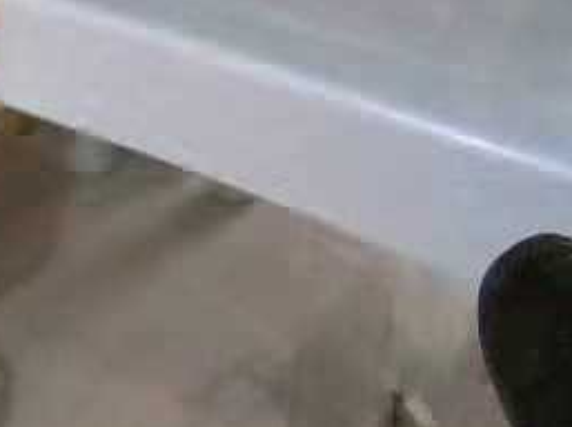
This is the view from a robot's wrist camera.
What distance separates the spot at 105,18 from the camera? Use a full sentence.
From where the picture was taken, the spot at 105,18 is about 26.6cm away.

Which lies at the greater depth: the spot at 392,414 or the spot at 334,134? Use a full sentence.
Depth comparison of the spot at 392,414 and the spot at 334,134: the farther is the spot at 392,414.

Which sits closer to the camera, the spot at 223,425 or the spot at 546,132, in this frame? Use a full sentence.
Of the spot at 546,132 and the spot at 223,425, the one nearer the lens is the spot at 546,132.

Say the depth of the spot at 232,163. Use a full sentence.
From the viewpoint of this photo, the spot at 232,163 is 25.9cm away.

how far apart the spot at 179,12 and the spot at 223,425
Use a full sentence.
The segment joining the spot at 179,12 and the spot at 223,425 has a length of 87.0cm.

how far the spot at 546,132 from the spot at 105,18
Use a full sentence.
Taking depth into account, the spot at 546,132 and the spot at 105,18 are 12.7cm apart.

